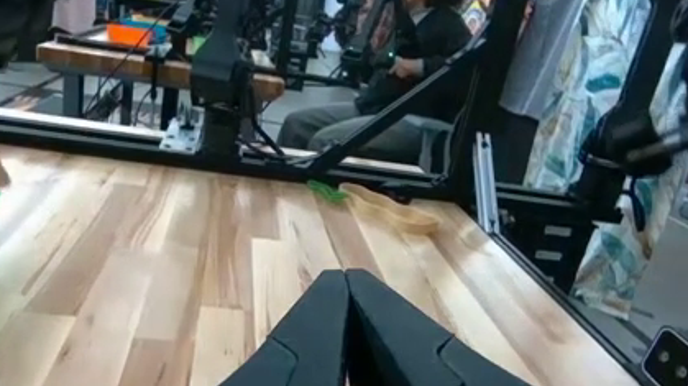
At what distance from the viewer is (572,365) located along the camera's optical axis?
1.506 feet

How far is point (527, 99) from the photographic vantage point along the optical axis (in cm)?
364.0

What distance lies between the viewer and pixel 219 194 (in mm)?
664

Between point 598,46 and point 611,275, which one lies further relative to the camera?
point 598,46

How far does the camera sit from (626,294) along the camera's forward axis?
7.707 ft

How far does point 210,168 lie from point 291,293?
330mm

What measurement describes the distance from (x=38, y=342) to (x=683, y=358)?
1.598 ft

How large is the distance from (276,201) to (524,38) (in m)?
3.530

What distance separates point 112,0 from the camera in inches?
117.94

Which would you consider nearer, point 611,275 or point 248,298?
point 248,298

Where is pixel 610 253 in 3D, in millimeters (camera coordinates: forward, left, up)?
(2421, -1160, -268)

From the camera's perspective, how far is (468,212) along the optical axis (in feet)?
2.599

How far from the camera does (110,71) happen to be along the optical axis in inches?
65.97

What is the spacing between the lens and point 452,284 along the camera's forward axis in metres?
0.559

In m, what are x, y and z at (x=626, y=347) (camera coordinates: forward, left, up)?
(0.506, -0.259, -0.142)

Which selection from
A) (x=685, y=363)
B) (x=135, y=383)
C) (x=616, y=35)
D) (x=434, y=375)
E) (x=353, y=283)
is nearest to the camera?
(x=434, y=375)

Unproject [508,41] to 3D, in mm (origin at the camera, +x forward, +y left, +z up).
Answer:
(752, -223, 207)

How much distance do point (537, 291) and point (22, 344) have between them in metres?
0.489

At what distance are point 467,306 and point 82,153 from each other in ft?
1.754

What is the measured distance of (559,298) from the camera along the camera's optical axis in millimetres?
571

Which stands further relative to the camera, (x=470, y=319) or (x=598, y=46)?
(x=598, y=46)

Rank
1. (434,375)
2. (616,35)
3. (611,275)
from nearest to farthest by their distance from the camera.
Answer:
(434,375), (611,275), (616,35)

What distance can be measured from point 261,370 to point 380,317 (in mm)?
24
